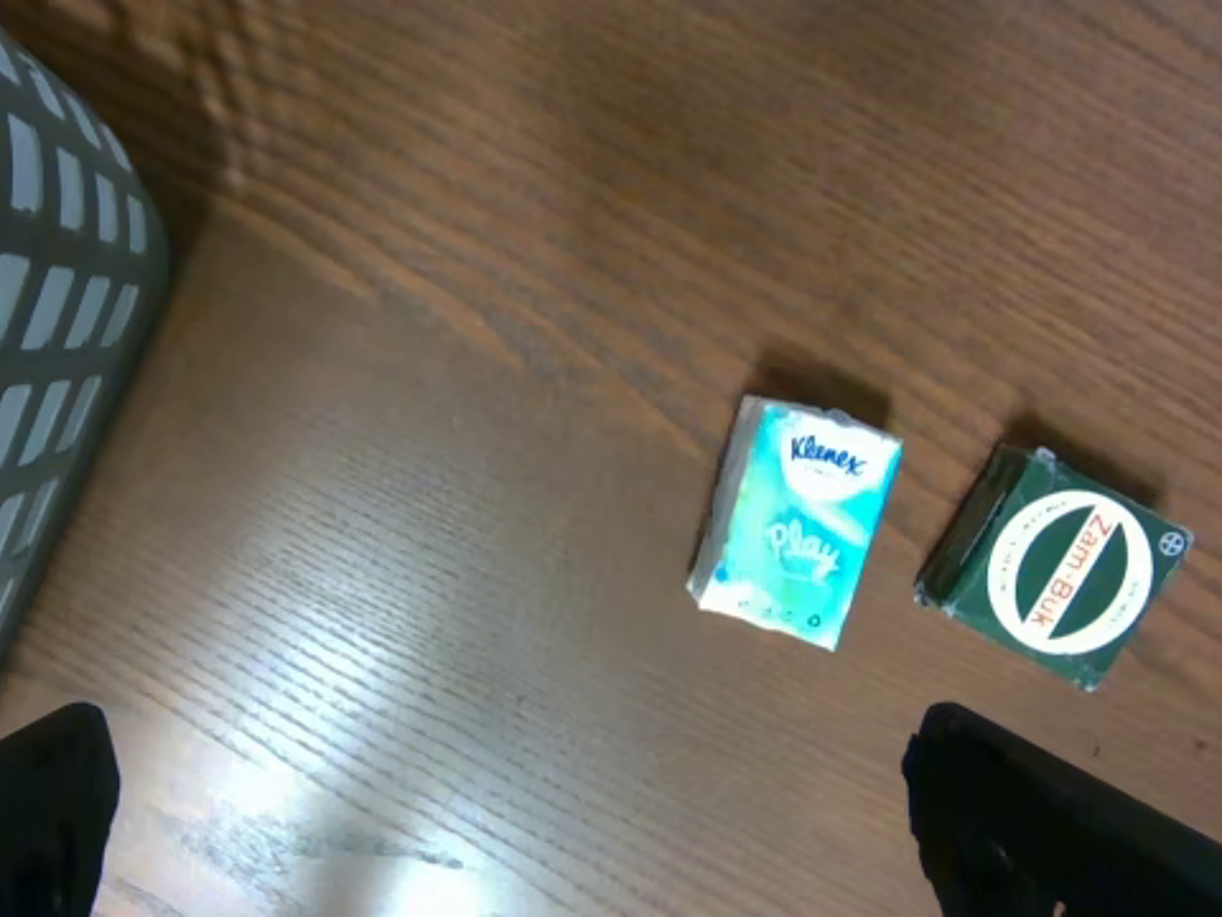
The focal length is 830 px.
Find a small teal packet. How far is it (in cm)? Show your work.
Pixel: (810, 467)
Edges: (760, 625), (826, 411)
Span in the image = sqrt((826 - 760)^2 + (625 - 411)^2) = 224 px
Physical span: about 7.5 cm
Distance = focal length * physical span / span in the image = 830 * 7.5 / 224 = 27.8 cm
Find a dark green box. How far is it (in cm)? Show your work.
Pixel: (1052, 561)
Edges: (1007, 645), (1097, 485)
Span in the image = sqrt((1097 - 1007)^2 + (645 - 485)^2) = 184 px
Physical span: about 6.1 cm
Distance = focal length * physical span / span in the image = 830 * 6.1 / 184 = 27.5 cm
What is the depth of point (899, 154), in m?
0.292
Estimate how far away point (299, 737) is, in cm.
32.2
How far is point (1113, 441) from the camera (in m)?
0.298
